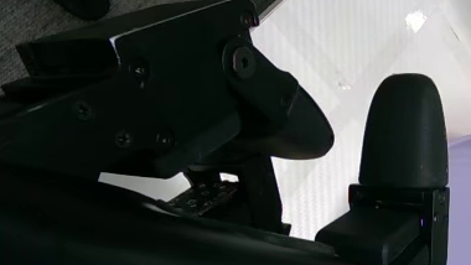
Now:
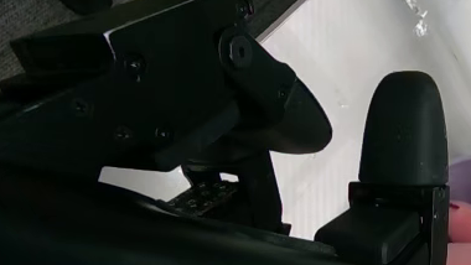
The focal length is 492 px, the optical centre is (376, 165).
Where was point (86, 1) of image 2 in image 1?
[83, 4]
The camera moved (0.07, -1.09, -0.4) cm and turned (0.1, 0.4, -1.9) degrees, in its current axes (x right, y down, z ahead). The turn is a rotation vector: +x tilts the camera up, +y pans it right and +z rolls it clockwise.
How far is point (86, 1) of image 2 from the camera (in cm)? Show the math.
Match in image 1: (83, 4)
Lens distortion: too large to triangulate
Estimated depth ≈ 77.9 cm
